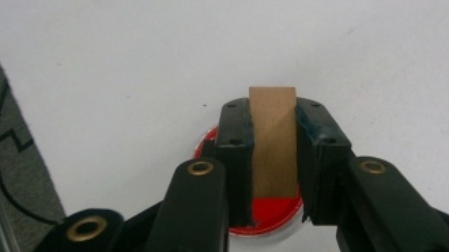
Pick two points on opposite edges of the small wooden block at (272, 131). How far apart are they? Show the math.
Physical size ≈ 3.8 cm
Edge pixels: (272, 87), (272, 196)
Apparent size = 196 - 87 = 109 px
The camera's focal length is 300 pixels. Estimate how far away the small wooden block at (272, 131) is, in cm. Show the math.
Distance from the camera = focal length · physical size / apparent size = 300 · 3.8 / 109 = 10.5 cm
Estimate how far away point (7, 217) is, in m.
1.063
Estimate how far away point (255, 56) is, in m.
0.222
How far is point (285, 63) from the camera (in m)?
0.219
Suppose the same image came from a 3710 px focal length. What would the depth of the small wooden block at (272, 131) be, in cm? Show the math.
Distance from the camera = focal length · physical size / apparent size = 3710 · 3.8 / 109 = 129.3 cm
